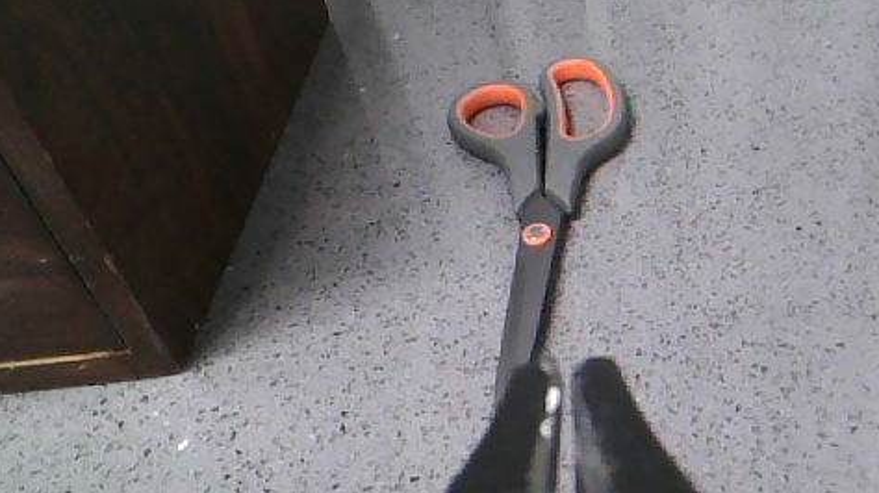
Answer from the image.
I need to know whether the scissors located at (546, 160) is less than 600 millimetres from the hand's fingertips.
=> Yes
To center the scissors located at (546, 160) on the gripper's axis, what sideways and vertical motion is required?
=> Left 4 millimetres, then down 52 millimetres
